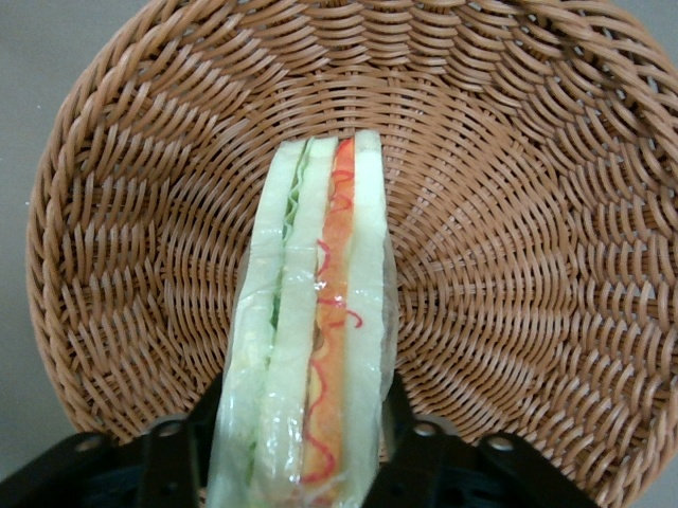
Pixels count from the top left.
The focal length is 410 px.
For the next grasp on the basket near (509,243), shift left or shift right? Answer in a sentence. Answer: Compared with the jaws, the basket near (509,243) is off to the right.
Determine if the end effector, advanced 4 inches along its pointing direction, would still be short of the basket near (509,243). Answer: no
To aim at the basket near (509,243), must I shift up or down in what my camera sees? Answer in a sentence. Answer: In my own camera frame, to point at the basket near (509,243) I have to go up.
